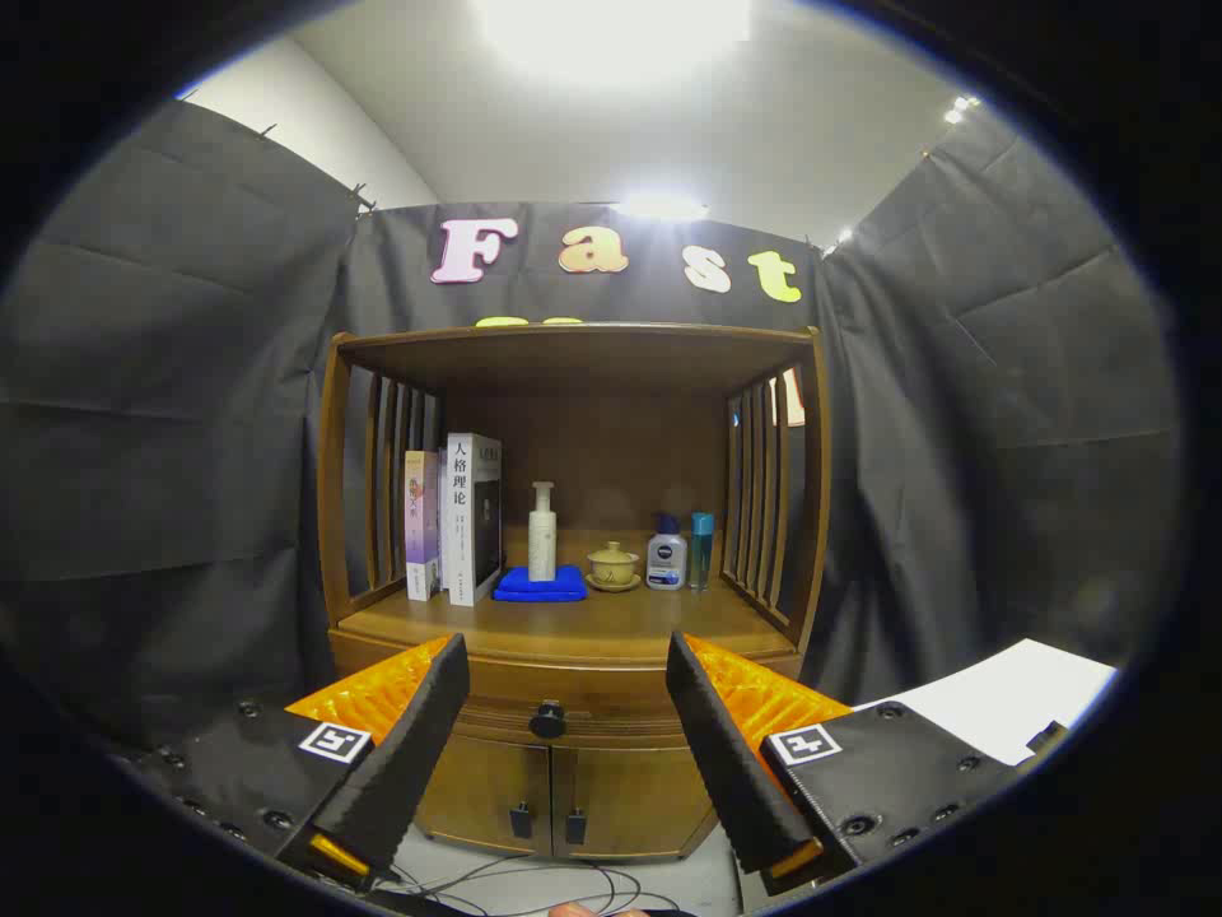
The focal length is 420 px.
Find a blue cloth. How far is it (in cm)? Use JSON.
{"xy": [514, 590], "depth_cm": 56.6}
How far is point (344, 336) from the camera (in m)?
0.420
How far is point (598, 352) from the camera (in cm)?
47.1
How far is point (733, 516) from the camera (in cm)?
66.7
